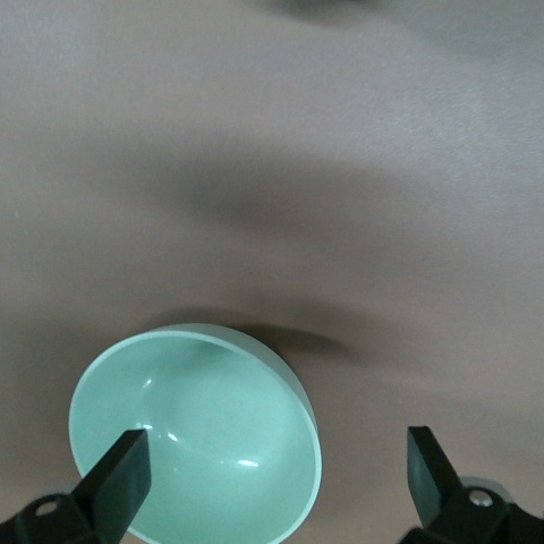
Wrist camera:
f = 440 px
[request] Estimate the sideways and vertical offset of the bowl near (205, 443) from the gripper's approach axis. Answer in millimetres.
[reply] left: 54 mm, down: 61 mm
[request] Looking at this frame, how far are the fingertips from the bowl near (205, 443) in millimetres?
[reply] 135 mm
